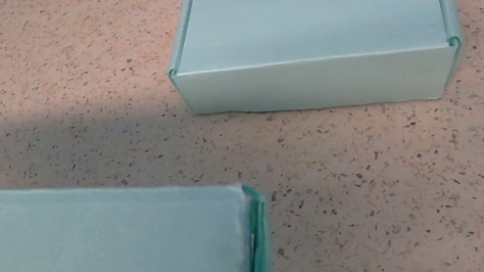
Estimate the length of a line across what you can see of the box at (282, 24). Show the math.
Real size ≈ 15.1 cm
Edge pixels: (177, 32), (457, 13)
Size in pixels = sqrt((457 - 177)^2 + (32 - 13)^2) = 281 px
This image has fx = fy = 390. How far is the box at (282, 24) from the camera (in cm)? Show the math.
Distance = focal length * real size / size in pixels = 390 * 15.1 / 281 = 21.0 cm
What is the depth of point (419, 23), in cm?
18.9
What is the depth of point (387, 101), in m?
0.22
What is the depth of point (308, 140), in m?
0.23
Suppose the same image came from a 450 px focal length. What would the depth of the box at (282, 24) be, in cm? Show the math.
Distance = focal length * real size / size in pixels = 450 * 15.1 / 281 = 24.2 cm
